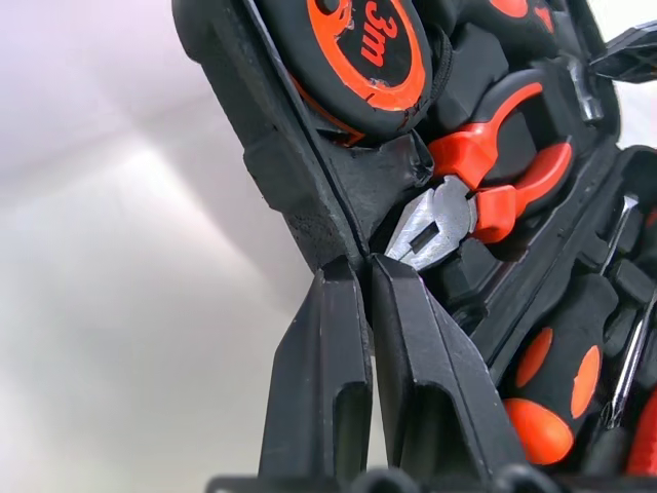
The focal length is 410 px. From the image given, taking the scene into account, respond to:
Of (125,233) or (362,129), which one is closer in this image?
(362,129)

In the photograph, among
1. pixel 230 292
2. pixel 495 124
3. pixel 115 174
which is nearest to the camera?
pixel 495 124

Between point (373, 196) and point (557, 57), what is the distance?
0.12 meters

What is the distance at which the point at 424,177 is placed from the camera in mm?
123

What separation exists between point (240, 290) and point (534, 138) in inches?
5.32

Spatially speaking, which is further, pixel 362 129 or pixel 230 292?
pixel 230 292

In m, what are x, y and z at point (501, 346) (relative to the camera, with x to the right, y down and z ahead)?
(0.052, 0.029, 0.121)

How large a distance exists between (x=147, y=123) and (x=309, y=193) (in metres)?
0.17

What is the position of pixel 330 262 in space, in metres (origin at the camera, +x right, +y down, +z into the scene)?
(0.000, 0.003, 0.094)

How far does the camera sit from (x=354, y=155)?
0.11 m

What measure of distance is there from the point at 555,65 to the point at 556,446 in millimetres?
147

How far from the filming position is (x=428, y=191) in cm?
12.1

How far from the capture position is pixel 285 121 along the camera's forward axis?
9.0 cm

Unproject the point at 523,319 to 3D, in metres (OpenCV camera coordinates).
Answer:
(0.062, 0.022, 0.128)

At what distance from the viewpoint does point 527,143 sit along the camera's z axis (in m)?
0.16

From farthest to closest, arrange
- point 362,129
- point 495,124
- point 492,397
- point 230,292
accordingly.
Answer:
point 230,292
point 495,124
point 362,129
point 492,397

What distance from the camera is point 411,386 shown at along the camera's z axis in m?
0.06

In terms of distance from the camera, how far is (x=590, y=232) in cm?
15.8

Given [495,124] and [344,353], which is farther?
[495,124]

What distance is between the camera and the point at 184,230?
0.606ft

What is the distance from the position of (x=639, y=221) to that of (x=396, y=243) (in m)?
0.14

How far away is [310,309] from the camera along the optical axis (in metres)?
0.07

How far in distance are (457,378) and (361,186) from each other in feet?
0.21
